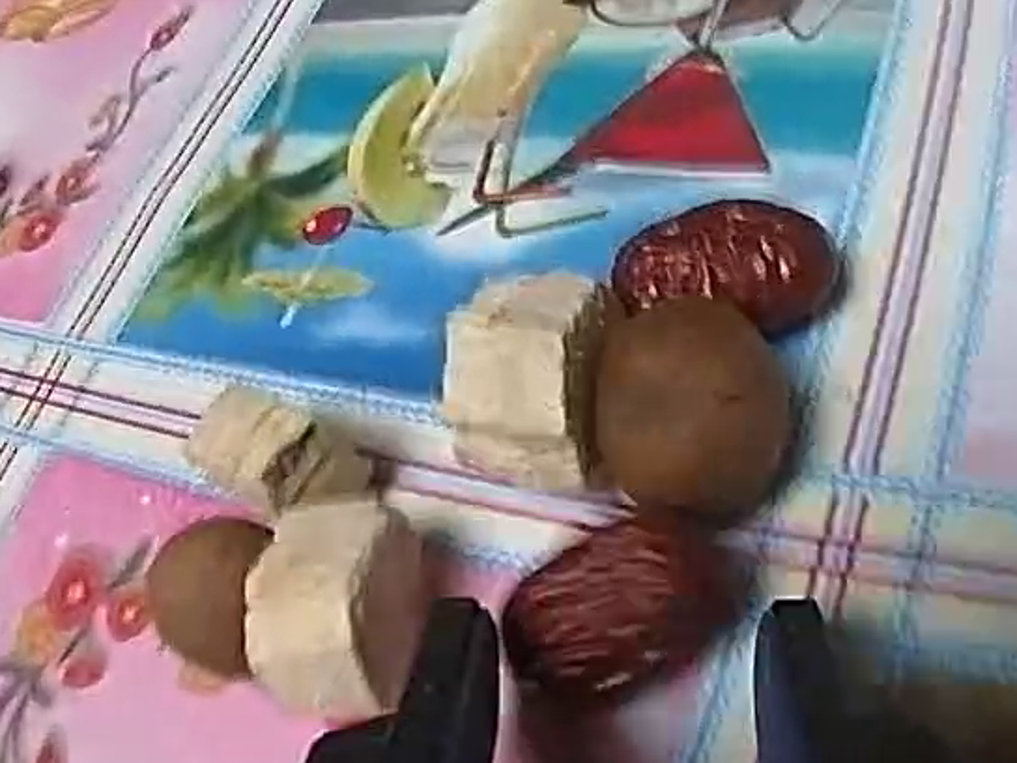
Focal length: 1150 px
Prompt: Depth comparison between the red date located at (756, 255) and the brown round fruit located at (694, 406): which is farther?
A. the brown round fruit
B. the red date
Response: B.

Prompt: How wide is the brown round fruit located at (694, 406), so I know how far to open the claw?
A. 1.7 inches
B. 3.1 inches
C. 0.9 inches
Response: C.

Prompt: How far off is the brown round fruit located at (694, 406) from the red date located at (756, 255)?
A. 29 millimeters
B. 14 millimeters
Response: A.

